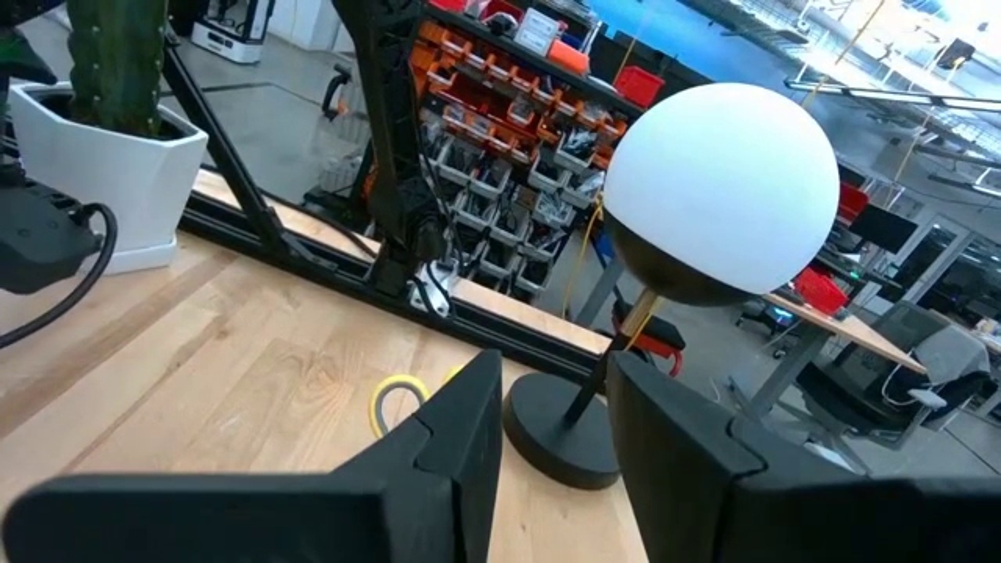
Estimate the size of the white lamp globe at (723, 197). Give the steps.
True size ≈ 17.8 cm
Opposite edges: (697, 88), (747, 295)
Size in pixels = sqrt((747 - 697)^2 + (295 - 88)^2) = 213 px
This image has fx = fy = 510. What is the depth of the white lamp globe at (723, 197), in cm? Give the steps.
Distance = focal length * true size / size in pixels = 510 * 17.8 / 213 = 42.6 cm
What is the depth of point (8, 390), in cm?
34.4
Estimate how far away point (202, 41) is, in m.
4.354
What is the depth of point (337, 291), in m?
0.628
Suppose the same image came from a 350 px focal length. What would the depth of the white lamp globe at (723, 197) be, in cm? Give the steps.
Distance = focal length * true size / size in pixels = 350 * 17.8 / 213 = 29.2 cm
